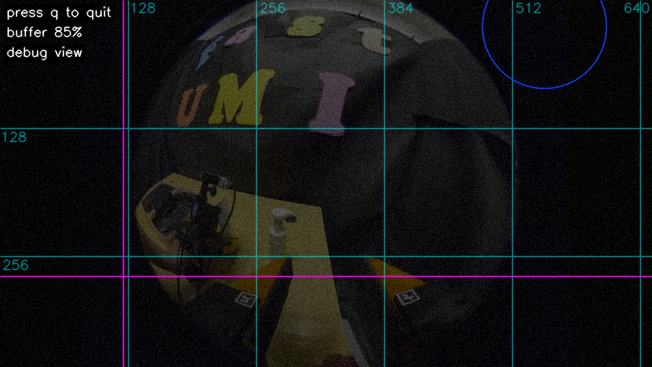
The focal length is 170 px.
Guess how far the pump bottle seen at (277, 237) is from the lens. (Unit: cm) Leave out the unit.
42.7
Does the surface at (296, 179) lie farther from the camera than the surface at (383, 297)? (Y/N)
Y
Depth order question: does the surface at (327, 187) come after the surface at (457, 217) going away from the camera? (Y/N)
Y
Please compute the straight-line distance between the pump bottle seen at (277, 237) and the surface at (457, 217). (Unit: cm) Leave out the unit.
69.0
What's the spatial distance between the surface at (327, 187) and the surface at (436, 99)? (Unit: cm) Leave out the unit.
79.6
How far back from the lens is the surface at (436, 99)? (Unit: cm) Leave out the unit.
54.2
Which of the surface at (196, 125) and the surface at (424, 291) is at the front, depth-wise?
surface at (424, 291)
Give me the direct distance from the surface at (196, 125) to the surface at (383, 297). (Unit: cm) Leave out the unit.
106.5
